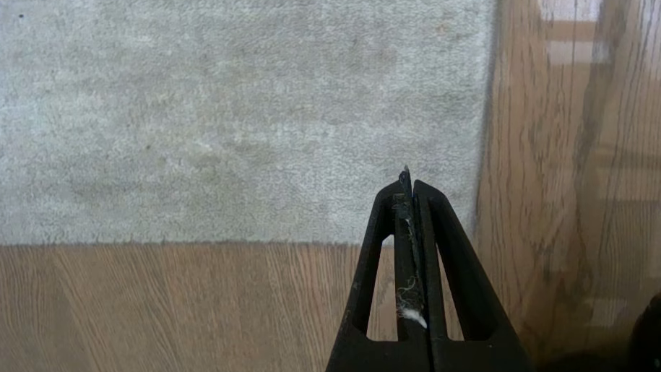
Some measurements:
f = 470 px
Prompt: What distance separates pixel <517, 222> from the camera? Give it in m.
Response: 0.487

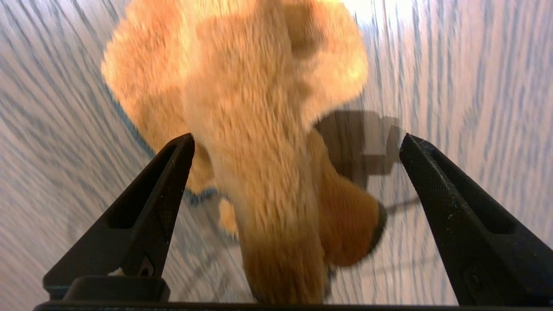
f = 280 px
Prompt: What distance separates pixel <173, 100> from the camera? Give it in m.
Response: 0.121

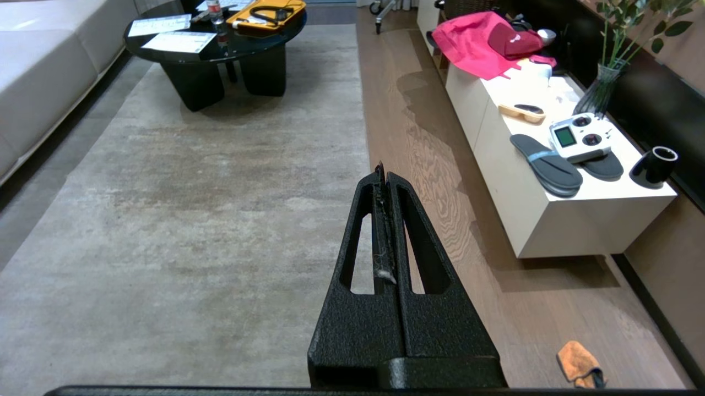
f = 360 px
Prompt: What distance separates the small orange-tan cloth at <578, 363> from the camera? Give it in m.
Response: 1.047

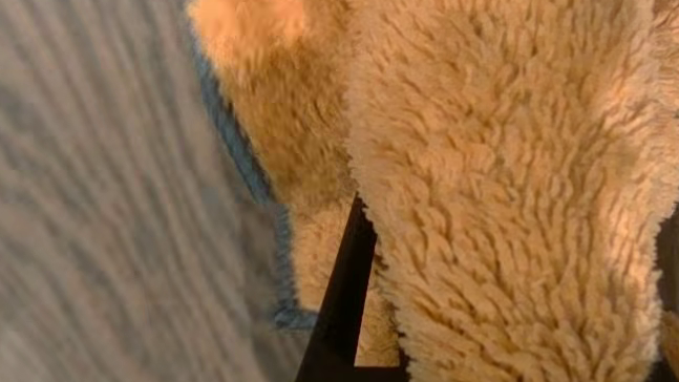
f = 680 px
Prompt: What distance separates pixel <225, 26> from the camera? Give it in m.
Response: 0.113

